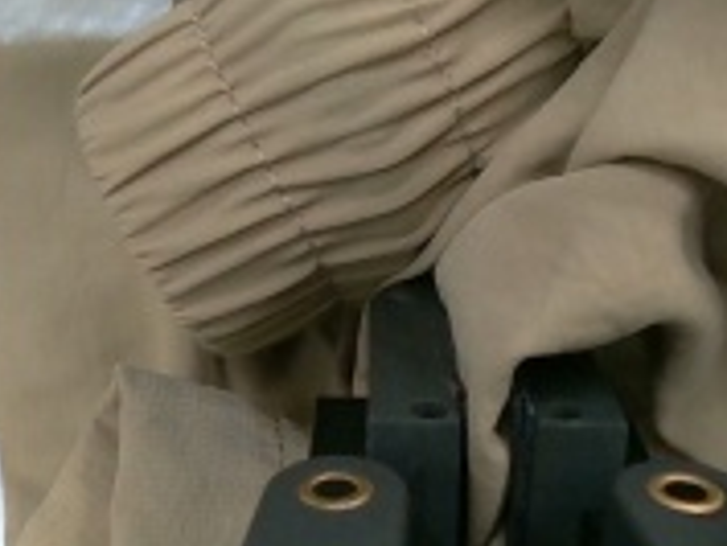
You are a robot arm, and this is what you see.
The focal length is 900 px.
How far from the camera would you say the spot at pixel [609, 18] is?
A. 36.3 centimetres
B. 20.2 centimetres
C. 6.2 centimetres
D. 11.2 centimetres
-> D
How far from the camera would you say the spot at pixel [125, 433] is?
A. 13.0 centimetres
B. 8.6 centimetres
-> A
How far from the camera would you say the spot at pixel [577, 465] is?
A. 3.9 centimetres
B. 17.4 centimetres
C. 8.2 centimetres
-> C
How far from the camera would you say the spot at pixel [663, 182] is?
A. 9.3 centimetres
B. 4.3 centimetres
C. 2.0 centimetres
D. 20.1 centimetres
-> A
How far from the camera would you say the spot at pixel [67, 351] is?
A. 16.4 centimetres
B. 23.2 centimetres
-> A
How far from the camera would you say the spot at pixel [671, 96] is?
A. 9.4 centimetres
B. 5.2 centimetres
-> A
